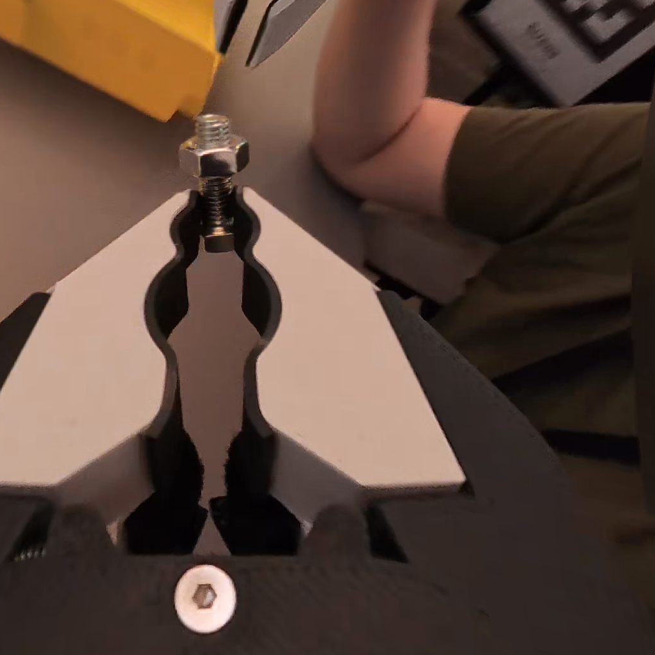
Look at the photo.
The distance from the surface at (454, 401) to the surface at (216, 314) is 331mm.
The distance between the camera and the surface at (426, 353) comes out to 89mm.
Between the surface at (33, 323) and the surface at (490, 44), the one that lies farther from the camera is the surface at (490, 44).
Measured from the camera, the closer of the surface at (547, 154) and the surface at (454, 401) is the surface at (454, 401).
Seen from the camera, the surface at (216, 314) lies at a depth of 396mm.
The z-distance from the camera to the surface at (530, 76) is 789mm.
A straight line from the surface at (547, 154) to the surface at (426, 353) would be 384mm long.
